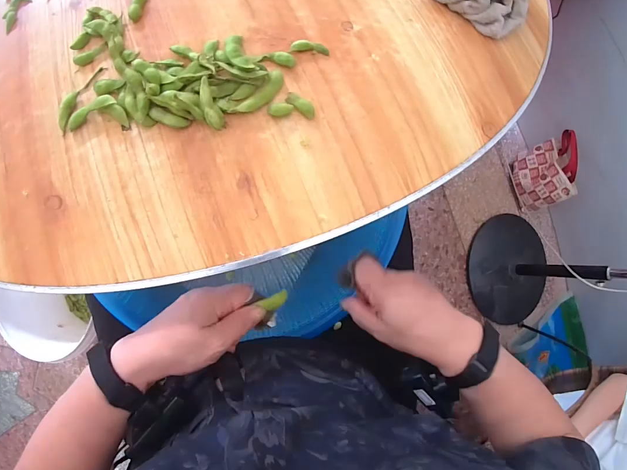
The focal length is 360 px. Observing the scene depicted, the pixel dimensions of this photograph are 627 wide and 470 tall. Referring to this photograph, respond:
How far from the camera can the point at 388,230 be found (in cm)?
44.9

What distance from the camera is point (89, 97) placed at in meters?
0.247

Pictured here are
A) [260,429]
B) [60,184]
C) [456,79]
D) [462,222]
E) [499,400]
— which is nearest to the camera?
[260,429]

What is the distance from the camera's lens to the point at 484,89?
316mm

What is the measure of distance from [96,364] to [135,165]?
6.45 inches

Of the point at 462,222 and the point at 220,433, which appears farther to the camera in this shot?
the point at 462,222

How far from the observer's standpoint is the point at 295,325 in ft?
1.484

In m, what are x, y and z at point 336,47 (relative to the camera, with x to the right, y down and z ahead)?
(0.022, -0.169, 0.289)

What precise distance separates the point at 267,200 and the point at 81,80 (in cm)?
20.4

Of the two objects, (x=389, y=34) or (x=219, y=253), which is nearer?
(x=219, y=253)

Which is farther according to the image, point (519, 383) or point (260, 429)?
point (519, 383)

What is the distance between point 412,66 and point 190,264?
0.263 metres

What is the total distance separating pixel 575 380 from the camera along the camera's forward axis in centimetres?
71.5

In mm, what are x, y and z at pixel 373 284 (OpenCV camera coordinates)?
(56, 44, 323)

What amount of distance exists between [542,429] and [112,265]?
0.404m

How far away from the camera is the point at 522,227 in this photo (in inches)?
46.12

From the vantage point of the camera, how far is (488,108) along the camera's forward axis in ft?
1.032

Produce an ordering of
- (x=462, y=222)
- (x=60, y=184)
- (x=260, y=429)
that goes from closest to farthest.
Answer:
(x=260, y=429), (x=60, y=184), (x=462, y=222)

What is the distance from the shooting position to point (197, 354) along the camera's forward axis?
10.24 inches

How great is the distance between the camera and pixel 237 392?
279 mm

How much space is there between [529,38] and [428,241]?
2.610 feet

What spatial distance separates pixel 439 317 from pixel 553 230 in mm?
1221

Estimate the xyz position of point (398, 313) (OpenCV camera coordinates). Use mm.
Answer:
(76, 69, 308)
